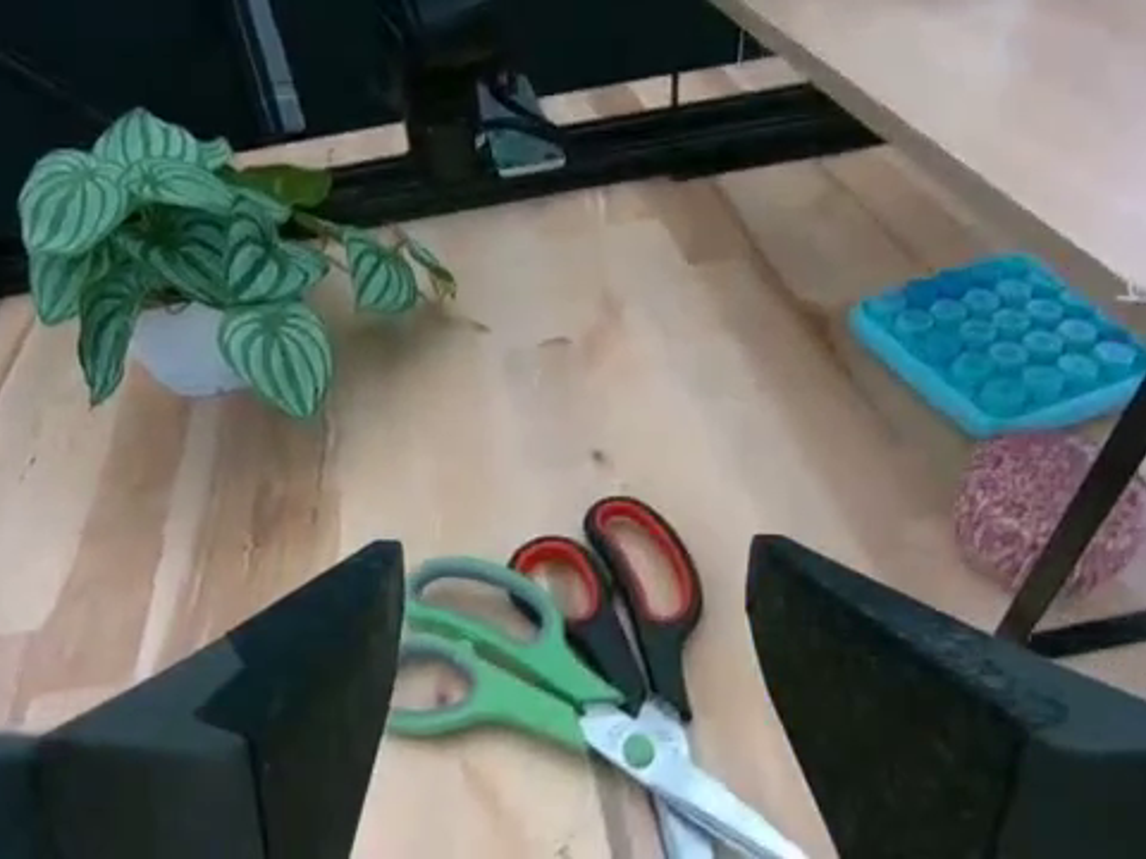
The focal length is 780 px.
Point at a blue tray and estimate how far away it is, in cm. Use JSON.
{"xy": [996, 335], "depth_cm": 37.2}
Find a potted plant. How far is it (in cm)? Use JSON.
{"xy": [199, 251], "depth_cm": 37.1}
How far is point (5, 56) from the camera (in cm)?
47.5
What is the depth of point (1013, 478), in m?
0.290
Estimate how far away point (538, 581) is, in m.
0.329
